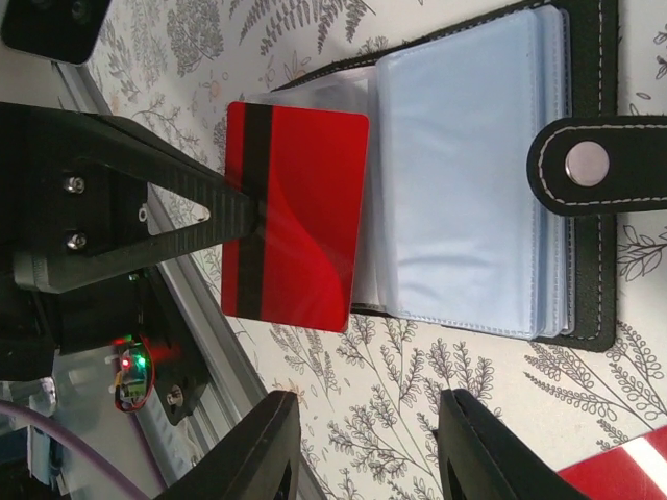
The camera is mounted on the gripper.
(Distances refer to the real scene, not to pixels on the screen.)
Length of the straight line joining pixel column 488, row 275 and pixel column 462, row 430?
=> About 73 mm.
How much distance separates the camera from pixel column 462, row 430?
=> About 74 mm.
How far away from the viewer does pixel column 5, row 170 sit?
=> Looks like 162 mm.
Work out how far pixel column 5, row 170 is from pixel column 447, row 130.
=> About 152 mm, straight-line.
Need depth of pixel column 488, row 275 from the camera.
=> 138 mm, roughly.
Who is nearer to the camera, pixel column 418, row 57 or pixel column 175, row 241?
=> Closer: pixel column 418, row 57
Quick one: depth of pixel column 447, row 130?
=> Looks like 144 mm.
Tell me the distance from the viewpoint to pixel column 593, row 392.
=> 129 mm or so.
